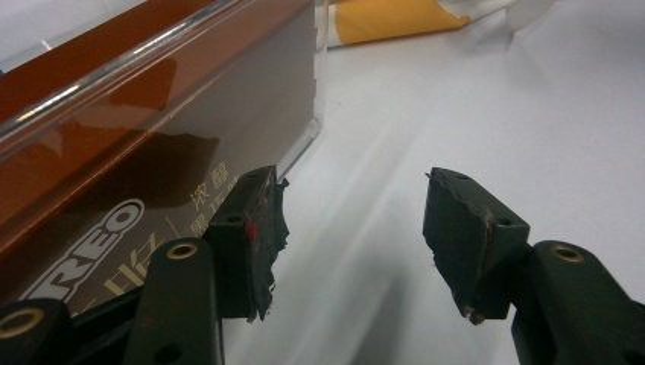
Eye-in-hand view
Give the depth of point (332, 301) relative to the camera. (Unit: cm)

Approximately 10.9 cm

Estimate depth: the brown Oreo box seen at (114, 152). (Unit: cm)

Approximately 6.8 cm

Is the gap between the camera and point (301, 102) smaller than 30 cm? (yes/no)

Yes

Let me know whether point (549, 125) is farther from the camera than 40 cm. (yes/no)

No

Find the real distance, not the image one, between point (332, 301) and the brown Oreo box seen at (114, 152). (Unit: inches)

Approximately 3.0 in

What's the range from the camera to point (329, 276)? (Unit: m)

Approximately 0.115 m

